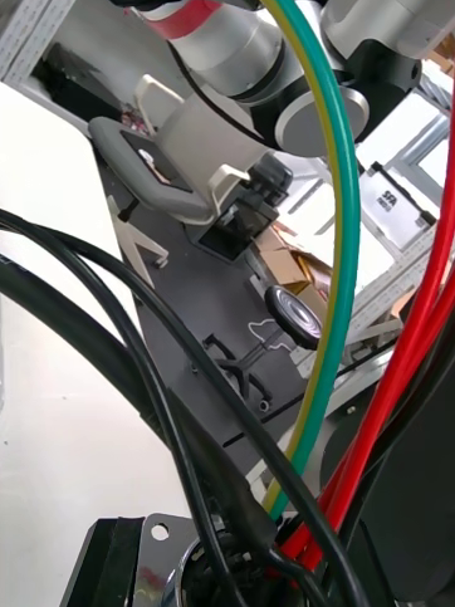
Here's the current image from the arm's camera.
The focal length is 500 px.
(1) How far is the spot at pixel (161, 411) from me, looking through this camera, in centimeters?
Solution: Maybe 8.7 centimeters.
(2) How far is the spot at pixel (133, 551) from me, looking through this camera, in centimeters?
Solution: Maybe 9.1 centimeters.
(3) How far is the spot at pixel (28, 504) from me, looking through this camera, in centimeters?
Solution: Maybe 35.0 centimeters.
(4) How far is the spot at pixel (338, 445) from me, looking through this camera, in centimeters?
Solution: Maybe 31.8 centimeters.
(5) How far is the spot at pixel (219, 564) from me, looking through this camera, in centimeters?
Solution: Maybe 8.3 centimeters.
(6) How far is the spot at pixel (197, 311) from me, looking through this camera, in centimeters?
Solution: Maybe 237.3 centimeters.
